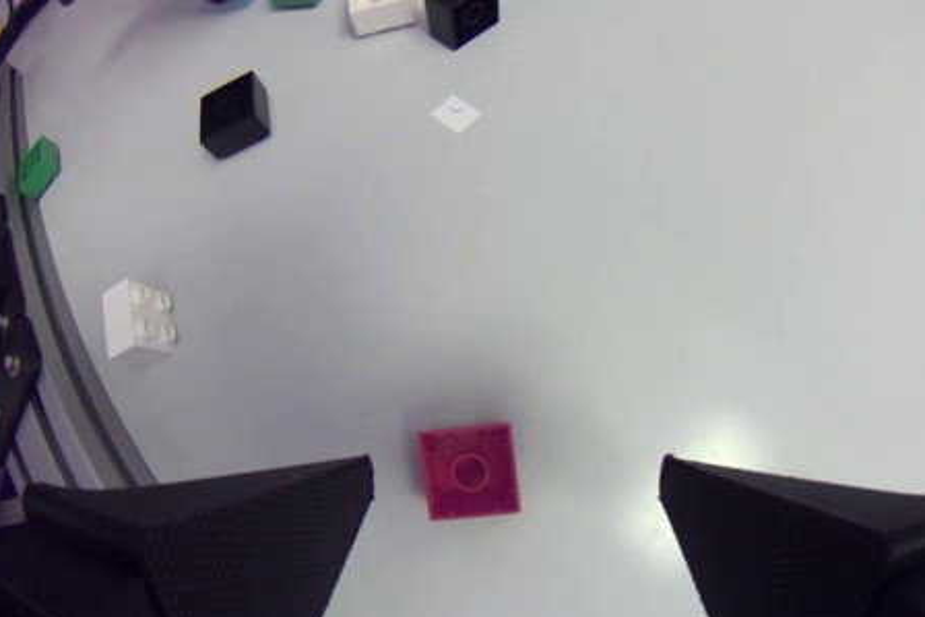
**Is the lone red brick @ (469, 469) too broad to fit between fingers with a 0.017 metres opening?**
Yes.

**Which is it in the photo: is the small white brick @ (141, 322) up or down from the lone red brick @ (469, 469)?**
Up.

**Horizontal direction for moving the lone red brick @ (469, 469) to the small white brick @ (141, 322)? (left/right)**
Left.

